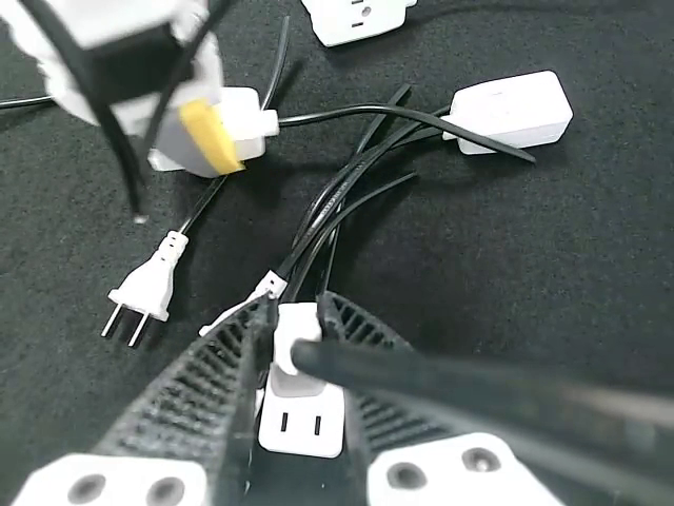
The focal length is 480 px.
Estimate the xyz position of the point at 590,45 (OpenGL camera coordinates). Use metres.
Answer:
(0.137, 0.106, -0.254)

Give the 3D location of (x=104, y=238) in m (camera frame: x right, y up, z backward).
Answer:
(-0.104, 0.003, -0.221)

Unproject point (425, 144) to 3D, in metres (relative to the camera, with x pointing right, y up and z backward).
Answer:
(0.047, 0.049, -0.234)

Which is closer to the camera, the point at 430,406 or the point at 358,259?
the point at 430,406

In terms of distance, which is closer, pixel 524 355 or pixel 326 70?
pixel 524 355

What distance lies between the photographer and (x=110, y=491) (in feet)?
0.228

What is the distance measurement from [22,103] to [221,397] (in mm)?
236

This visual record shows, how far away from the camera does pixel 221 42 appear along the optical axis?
0.265 meters

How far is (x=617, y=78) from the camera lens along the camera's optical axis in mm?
245

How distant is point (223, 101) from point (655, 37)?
0.756 feet

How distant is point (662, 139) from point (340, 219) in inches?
6.36

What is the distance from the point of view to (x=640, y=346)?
0.630ft

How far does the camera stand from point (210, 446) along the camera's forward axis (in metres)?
0.081

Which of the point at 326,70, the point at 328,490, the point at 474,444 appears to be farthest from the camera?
the point at 326,70

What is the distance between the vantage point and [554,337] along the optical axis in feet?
0.640

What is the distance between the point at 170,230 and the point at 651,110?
0.240 m

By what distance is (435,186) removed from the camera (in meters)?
0.225

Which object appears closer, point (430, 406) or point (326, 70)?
point (430, 406)

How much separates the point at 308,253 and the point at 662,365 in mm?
148

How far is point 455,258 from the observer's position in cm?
21.0

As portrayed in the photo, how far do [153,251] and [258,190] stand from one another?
0.182 feet

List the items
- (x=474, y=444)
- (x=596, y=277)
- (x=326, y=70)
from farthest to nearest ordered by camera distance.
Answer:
(x=326, y=70) → (x=596, y=277) → (x=474, y=444)

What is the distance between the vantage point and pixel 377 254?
8.37 inches
